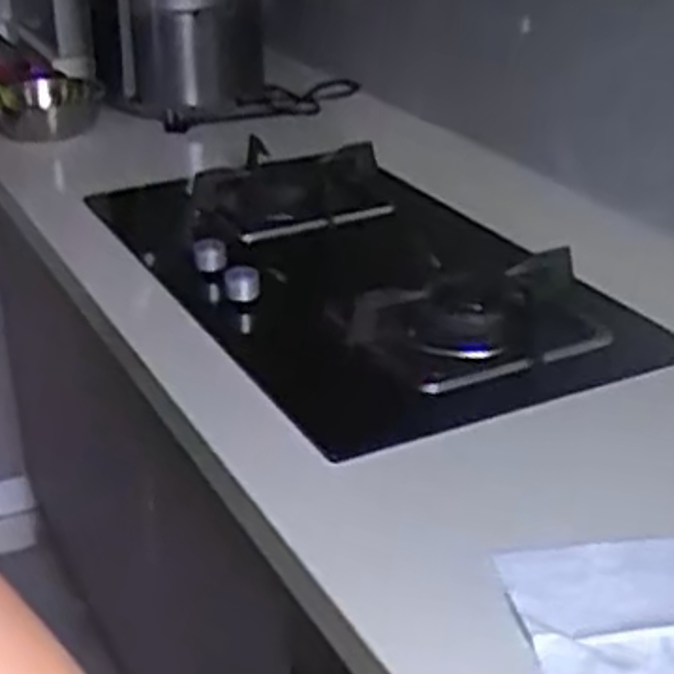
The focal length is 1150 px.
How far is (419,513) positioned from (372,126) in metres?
0.802

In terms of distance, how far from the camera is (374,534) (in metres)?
1.067

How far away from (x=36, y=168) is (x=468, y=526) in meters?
0.921

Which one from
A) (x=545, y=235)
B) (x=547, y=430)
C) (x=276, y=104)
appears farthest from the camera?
(x=276, y=104)

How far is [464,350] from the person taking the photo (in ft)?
3.632

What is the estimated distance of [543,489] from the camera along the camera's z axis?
1.082 m

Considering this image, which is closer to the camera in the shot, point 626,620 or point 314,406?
point 626,620

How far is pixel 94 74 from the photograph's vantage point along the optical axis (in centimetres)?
176.1

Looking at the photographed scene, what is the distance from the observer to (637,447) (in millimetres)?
1095

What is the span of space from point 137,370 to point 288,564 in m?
0.329

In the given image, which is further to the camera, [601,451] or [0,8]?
[0,8]

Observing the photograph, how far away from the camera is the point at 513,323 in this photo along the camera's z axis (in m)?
1.107

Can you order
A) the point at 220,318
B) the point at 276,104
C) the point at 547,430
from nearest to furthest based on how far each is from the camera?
the point at 547,430
the point at 220,318
the point at 276,104

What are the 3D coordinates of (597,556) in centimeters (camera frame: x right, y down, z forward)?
(19.1, 16.1, 85.5)

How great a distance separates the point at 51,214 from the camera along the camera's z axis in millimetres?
1696

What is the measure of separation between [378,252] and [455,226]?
13.4 centimetres

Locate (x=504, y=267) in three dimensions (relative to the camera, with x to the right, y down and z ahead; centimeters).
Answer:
(18.6, -7.7, 129.2)

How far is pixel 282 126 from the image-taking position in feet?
5.835

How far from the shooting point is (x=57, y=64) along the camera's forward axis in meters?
1.849

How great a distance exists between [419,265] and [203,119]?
63.1 cm

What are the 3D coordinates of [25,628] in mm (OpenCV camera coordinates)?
(-81, 76, 296)

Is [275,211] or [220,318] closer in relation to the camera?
[220,318]

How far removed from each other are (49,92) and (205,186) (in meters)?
0.387
